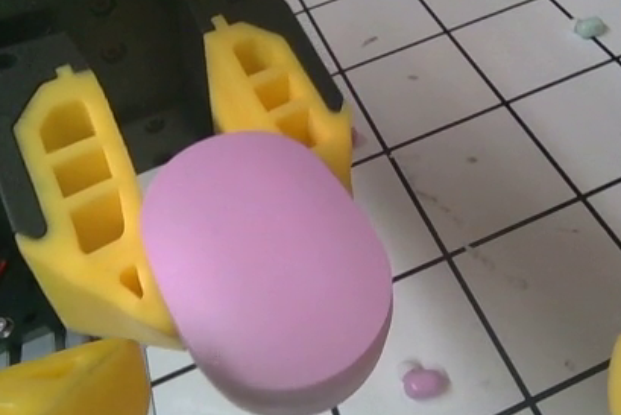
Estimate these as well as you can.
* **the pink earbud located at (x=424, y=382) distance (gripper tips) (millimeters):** 258
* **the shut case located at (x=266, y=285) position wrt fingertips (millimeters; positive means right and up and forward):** [-19, 5, 14]
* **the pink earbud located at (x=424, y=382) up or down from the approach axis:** down
